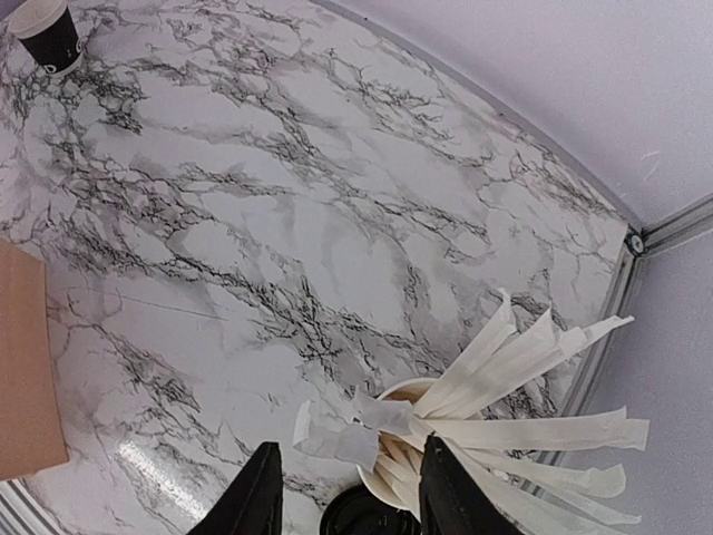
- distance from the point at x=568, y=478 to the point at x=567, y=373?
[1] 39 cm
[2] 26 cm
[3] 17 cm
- [2] 26 cm
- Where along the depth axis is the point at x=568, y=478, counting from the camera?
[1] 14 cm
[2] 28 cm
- [1] 14 cm
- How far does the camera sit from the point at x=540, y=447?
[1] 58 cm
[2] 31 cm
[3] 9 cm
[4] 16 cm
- [4] 16 cm
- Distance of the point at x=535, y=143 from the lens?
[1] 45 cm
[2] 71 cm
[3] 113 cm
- [1] 45 cm
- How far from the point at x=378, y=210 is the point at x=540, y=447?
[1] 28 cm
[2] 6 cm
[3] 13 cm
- [1] 28 cm
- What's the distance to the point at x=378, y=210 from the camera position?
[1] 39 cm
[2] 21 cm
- [1] 39 cm
